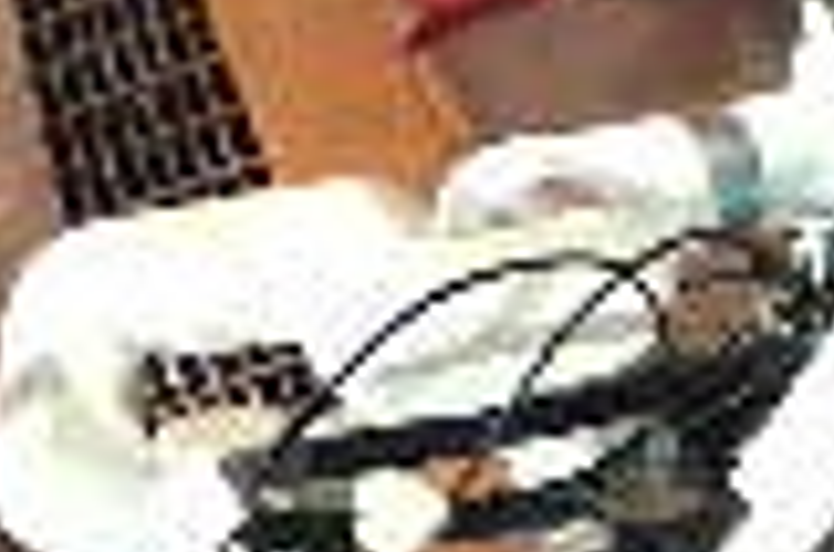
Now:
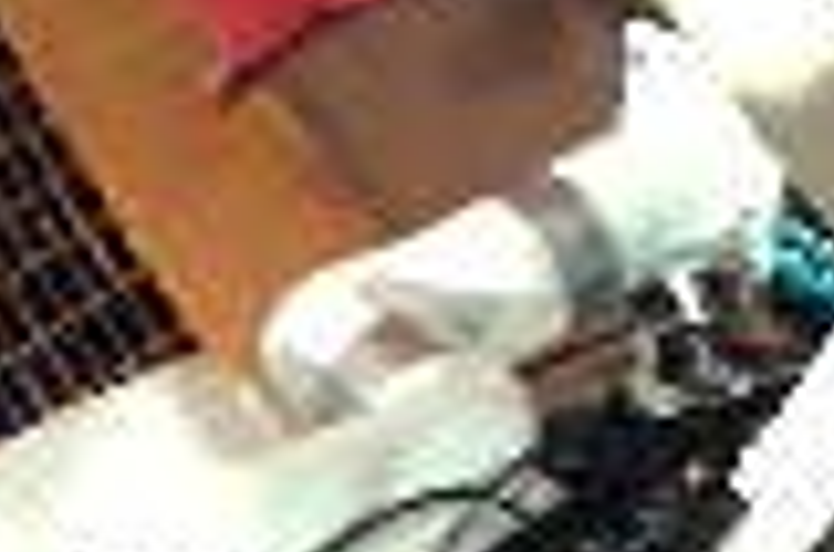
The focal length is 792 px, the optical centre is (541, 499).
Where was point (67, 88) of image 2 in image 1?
[243, 30]
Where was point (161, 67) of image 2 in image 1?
[338, 25]
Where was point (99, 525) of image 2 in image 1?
[268, 284]
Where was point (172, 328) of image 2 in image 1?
hidden
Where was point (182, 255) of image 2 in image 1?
hidden
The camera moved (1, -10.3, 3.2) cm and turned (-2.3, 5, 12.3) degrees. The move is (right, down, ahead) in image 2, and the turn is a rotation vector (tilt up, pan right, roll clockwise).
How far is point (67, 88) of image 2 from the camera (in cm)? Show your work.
Same point in image 1: (243, 30)
Lens distortion: too large to triangulate
Depth ≈ 280.3 cm
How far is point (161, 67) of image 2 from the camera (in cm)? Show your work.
Same point in image 1: (338, 25)
Lens distortion: too large to triangulate
Depth ≈ 292.3 cm
